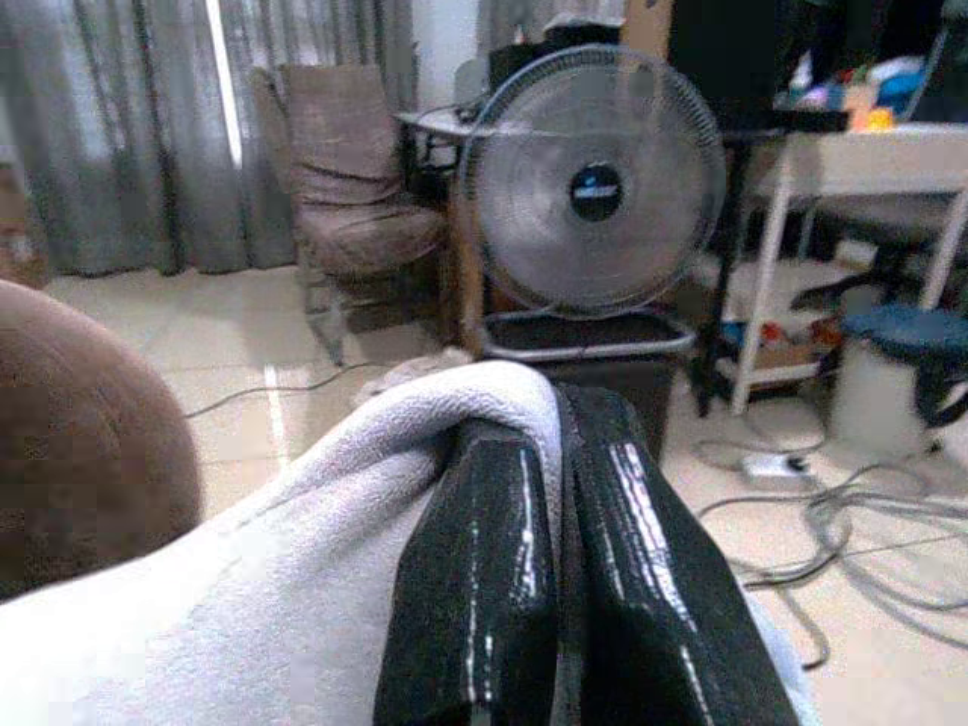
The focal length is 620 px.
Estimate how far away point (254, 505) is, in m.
0.101
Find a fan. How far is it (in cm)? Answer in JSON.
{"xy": [593, 173], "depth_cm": 101.5}
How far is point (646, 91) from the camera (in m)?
1.028
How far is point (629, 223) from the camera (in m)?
1.058
